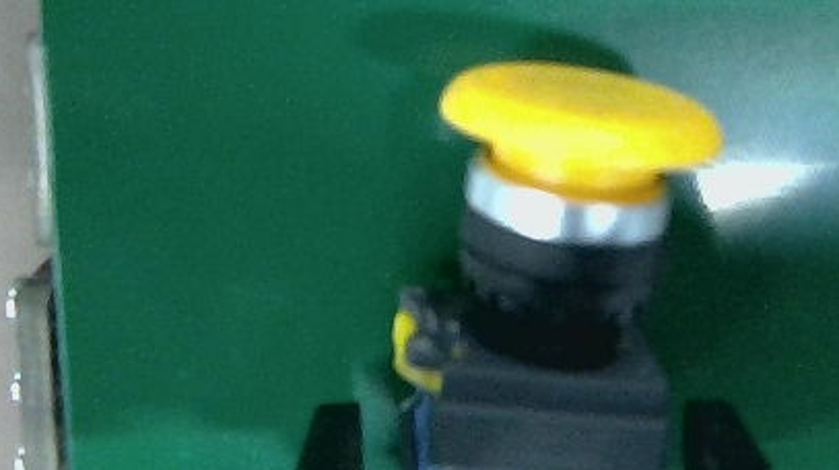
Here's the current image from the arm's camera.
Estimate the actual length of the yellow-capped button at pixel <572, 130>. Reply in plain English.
It measures roughly 3.9 centimeters.
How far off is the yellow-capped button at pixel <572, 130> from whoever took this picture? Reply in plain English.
12.6 centimeters or so.
